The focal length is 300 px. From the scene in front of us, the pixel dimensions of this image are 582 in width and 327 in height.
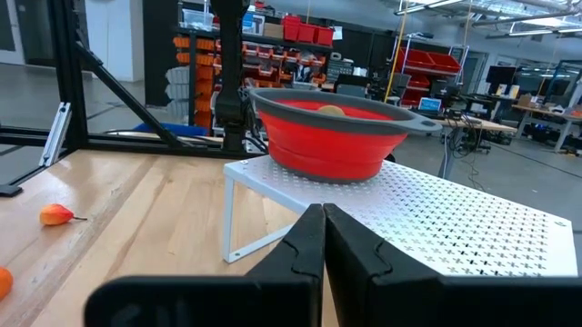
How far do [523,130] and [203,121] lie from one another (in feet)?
19.235

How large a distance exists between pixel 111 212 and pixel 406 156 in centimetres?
401.4

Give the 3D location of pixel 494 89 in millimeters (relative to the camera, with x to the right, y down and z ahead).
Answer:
(3371, -1259, 4854)

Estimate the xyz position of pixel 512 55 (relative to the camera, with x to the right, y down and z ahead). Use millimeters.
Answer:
(3792, -1879, 5002)

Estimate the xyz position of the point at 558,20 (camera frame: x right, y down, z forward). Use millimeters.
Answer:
(4336, -2352, 4742)

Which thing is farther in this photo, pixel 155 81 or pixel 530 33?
pixel 530 33

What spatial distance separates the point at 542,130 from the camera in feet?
17.352

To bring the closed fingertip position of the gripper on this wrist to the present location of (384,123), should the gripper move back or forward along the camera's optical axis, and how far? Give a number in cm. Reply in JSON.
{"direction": "forward", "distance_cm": 16.0}

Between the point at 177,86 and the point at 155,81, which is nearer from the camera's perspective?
the point at 177,86

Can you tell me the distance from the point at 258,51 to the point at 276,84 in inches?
10.90

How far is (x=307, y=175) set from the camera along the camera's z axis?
12.65 inches

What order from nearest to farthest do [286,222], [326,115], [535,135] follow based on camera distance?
[326,115] < [286,222] < [535,135]

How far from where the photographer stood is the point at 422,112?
2615 millimetres

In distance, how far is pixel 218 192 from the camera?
1.875 feet

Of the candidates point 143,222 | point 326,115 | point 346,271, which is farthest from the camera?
point 143,222

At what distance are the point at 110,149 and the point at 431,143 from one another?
5.073 meters

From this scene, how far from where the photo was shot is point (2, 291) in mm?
289

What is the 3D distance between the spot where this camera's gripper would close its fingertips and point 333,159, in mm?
194

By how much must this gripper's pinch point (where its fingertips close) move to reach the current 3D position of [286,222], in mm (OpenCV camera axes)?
(-20, 80, 395)

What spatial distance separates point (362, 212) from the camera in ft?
0.898

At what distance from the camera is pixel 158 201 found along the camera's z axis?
1.670 feet

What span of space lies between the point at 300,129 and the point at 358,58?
5.035m

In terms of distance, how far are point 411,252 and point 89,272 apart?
0.353 meters

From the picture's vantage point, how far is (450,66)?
4.863 m

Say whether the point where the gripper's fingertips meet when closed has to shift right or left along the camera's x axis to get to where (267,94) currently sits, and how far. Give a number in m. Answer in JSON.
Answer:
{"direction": "left", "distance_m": 0.043}

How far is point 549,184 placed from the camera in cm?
367.3

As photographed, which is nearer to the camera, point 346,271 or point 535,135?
point 346,271
